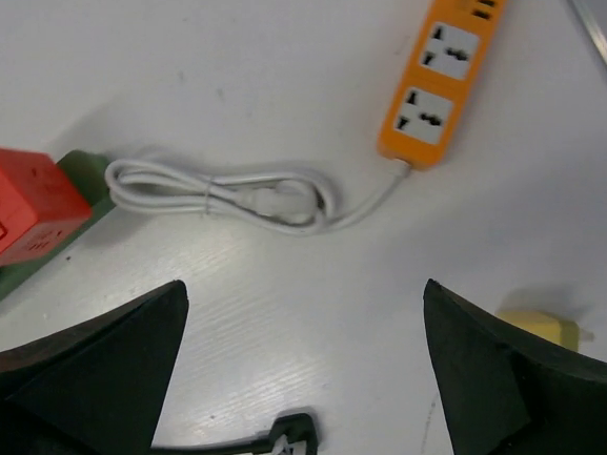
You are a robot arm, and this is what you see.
1. Ignoring left and right, is the orange power strip near (462, 21) up or down from the green power strip near (83, 166) in the picture?
up
2. Which horizontal direction in the frame leads the orange power strip near (462, 21) to the green power strip near (83, 166)?
left
3. Is the gripper's fingertip position past the green power strip near (83, 166) after moving 300mm forward? Write 1 for yes and 0 for no.
1
